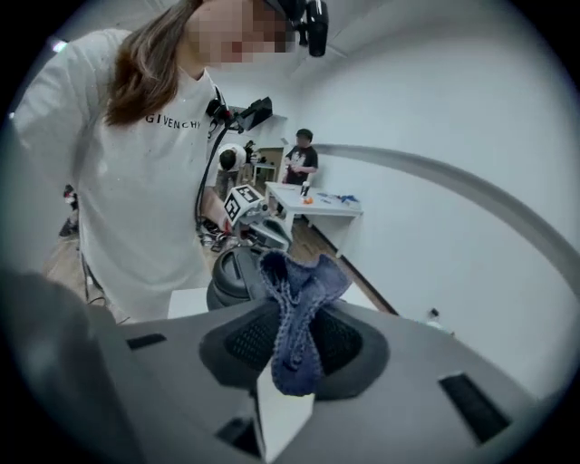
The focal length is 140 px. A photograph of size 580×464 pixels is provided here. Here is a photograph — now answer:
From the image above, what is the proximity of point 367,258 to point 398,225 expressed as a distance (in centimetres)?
55.1

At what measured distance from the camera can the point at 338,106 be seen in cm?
157.4

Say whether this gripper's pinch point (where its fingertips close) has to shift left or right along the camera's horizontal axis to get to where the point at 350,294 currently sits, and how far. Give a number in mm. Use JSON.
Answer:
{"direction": "right", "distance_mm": 210}

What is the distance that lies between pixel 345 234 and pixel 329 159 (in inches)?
48.67

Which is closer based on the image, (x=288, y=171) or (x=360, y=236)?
(x=360, y=236)

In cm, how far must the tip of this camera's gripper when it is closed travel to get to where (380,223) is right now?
159.6

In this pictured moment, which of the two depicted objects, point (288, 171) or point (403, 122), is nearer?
point (403, 122)

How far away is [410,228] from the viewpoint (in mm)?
1055

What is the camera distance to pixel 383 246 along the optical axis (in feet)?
4.38

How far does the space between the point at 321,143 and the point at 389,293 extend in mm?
2363

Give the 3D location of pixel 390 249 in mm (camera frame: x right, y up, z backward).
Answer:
(1018, -201, -1263)

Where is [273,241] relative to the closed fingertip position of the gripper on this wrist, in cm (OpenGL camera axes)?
(-3.8, 2.9, -19.6)

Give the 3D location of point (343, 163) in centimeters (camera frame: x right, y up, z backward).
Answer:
(72.5, 96.5, -179.2)

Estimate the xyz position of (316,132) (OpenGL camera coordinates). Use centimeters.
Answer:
(41.7, 175.6, -213.5)

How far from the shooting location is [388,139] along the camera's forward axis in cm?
105.7

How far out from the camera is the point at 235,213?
30.4 cm

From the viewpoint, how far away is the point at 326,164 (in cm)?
212.9

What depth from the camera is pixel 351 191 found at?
5.664 ft

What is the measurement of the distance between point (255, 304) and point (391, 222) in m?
1.56

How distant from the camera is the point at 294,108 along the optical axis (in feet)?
8.70

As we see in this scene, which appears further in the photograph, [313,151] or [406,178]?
[313,151]

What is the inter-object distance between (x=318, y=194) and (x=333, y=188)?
41.6 cm

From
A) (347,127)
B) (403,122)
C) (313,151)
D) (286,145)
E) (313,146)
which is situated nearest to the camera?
(403,122)

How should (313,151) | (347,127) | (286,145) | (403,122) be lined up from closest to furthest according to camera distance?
(403,122) < (347,127) < (313,151) < (286,145)

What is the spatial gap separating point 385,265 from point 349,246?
56.6 centimetres

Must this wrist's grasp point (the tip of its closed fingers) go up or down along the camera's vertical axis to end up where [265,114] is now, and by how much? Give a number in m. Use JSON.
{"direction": "up", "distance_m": 0.327}

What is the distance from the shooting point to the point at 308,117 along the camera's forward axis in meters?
2.31
